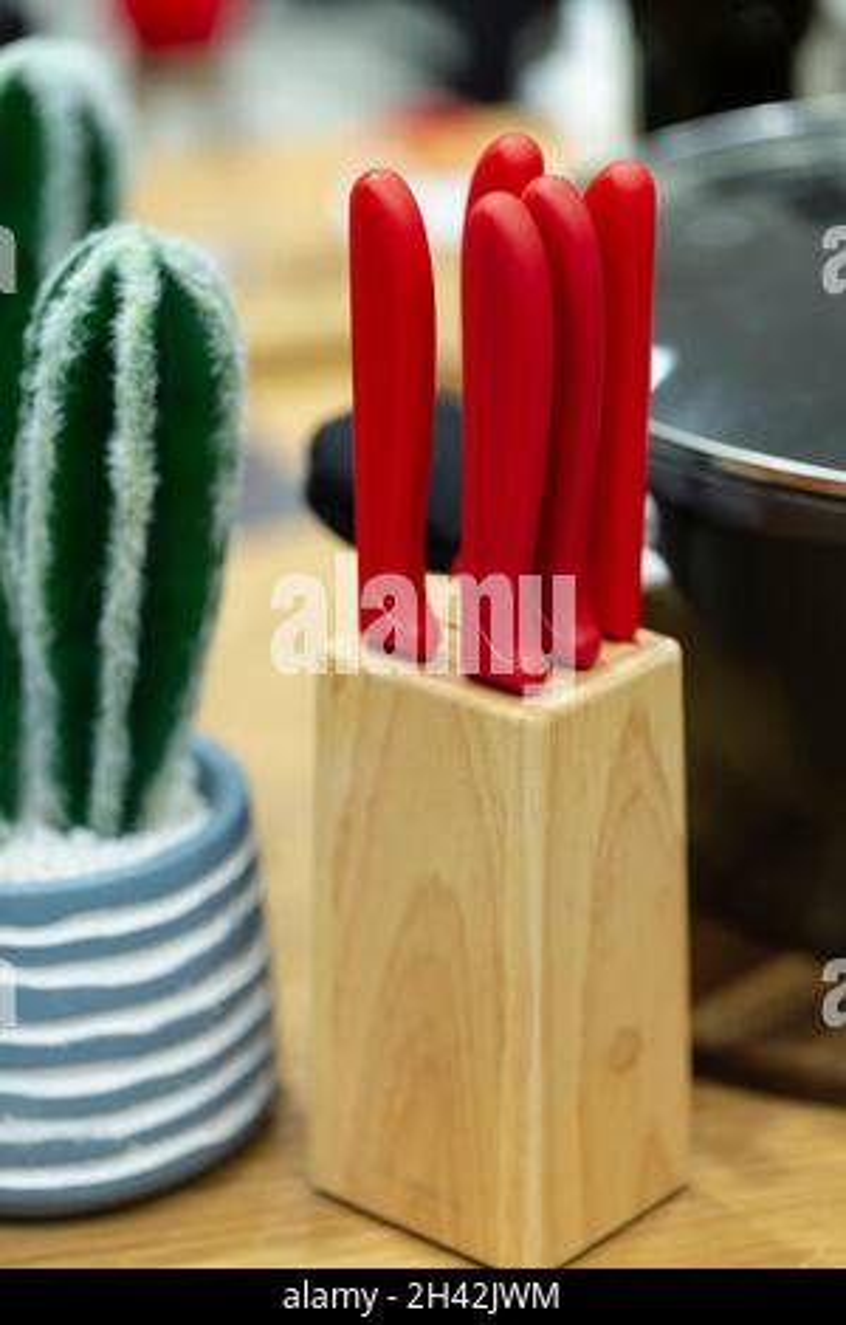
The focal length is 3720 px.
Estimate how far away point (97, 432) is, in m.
0.866
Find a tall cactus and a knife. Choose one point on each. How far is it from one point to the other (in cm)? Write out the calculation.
Tall cactus: at (119, 525), depth ≈ 87.2 cm
Knife: at (506, 435), depth ≈ 81.9 cm
Difference across the image ≈ 9.1 cm
Depth difference = 87.2 - 81.9 = 5.3 cm
Distance = √(difference across the image² + depth difference²) = √(9.1² + 5.3²) = 10.5 cm
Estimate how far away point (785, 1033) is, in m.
0.976
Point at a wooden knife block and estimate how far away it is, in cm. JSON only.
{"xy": [503, 957], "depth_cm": 85.8}
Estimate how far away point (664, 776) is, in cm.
87.7
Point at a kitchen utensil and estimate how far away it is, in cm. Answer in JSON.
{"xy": [571, 410], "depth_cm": 82.6}
